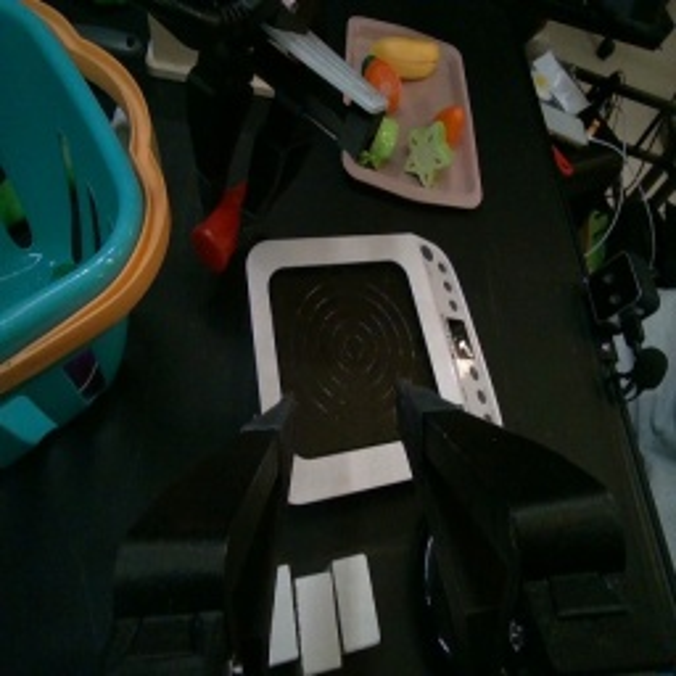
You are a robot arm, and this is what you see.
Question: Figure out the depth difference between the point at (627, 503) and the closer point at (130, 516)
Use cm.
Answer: 8.4

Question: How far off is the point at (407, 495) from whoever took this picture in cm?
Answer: 30.9

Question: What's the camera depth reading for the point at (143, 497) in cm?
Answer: 27.7

